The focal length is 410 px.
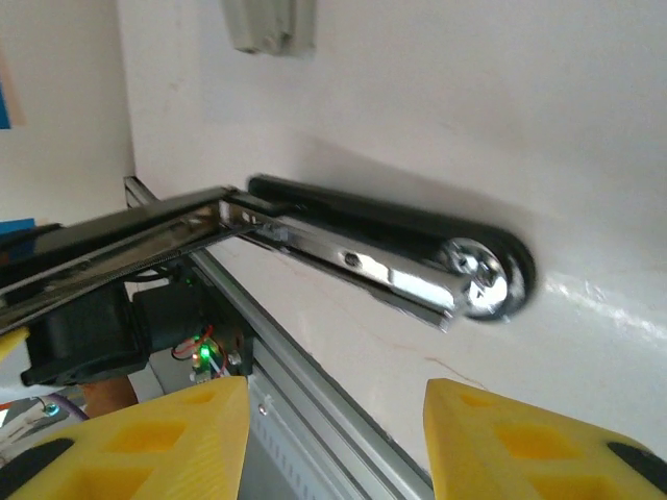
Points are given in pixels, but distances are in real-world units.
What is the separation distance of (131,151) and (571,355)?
2.104ft

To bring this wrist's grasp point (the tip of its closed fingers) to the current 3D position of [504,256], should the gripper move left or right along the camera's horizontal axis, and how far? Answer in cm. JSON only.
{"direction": "right", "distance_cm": 5.8}

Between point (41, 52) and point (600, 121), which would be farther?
point (41, 52)

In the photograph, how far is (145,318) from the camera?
0.369m

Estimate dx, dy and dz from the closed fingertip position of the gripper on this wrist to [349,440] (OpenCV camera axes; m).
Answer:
(0.010, 0.089, 0.170)

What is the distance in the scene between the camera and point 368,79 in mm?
185

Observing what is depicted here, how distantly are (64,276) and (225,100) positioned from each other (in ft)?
0.663

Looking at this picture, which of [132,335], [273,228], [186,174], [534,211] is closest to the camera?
[534,211]

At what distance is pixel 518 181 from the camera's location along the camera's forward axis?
0.139m

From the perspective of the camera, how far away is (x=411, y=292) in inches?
5.90

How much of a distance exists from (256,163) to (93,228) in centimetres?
14.1

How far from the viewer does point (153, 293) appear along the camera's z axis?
1.266 ft

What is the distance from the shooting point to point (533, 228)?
0.139m

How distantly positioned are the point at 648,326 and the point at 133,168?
2.180 feet

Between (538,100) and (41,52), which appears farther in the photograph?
(41,52)

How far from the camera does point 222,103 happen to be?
1.012 ft

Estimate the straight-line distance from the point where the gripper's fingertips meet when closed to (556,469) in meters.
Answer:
0.048

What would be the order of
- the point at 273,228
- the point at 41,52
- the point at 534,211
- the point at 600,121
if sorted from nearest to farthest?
the point at 600,121
the point at 534,211
the point at 273,228
the point at 41,52

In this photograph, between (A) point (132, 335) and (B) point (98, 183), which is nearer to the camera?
(A) point (132, 335)

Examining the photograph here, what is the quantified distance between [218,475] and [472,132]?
13.4 cm

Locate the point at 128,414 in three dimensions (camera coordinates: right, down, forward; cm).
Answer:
(-3.6, 2.9, 7.1)

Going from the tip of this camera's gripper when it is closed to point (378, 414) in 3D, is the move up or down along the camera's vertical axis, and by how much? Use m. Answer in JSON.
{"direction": "down", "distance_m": 0.059}

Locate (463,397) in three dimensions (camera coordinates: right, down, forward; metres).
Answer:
(0.026, 0.029, 0.079)

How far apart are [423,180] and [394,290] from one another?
4.9 centimetres

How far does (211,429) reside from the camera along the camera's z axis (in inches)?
2.64

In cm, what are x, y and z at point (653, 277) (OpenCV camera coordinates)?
(9.1, 0.8, 11.4)

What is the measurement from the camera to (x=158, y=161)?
18.57 inches
